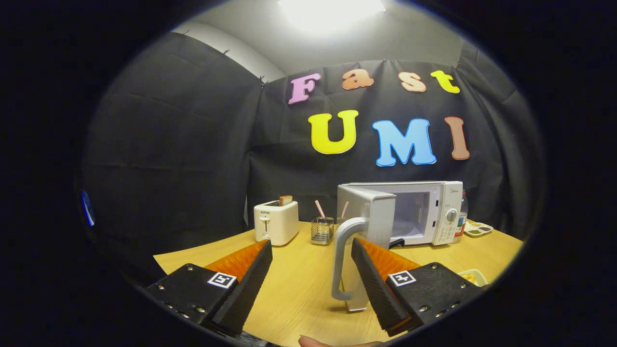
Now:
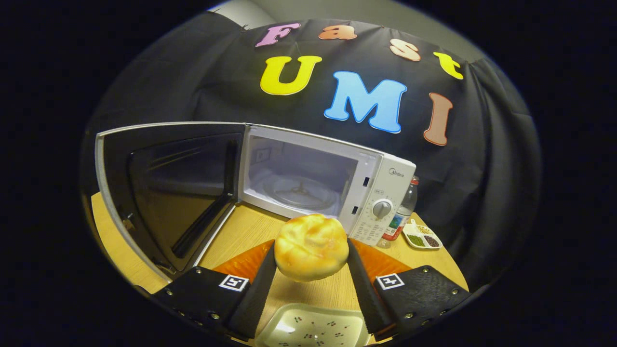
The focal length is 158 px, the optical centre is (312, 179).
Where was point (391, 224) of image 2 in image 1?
[458, 224]
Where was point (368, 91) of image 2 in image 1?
[403, 135]
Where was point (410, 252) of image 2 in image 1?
[473, 240]
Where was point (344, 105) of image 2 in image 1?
[390, 152]
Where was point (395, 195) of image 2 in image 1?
[456, 204]
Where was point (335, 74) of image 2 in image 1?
[374, 125]
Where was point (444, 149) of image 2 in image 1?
[470, 159]
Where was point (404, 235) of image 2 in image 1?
[465, 231]
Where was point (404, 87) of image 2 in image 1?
[427, 122]
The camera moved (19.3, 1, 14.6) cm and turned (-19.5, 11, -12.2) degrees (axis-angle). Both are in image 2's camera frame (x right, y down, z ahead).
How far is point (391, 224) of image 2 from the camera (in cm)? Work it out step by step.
In image 1: (458, 224)
Lens distortion: too large to triangulate
Depth by eye: about 32.0 cm
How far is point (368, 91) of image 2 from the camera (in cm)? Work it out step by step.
In image 1: (403, 135)
Lens distortion: too large to triangulate
Depth by eye: about 55.8 cm
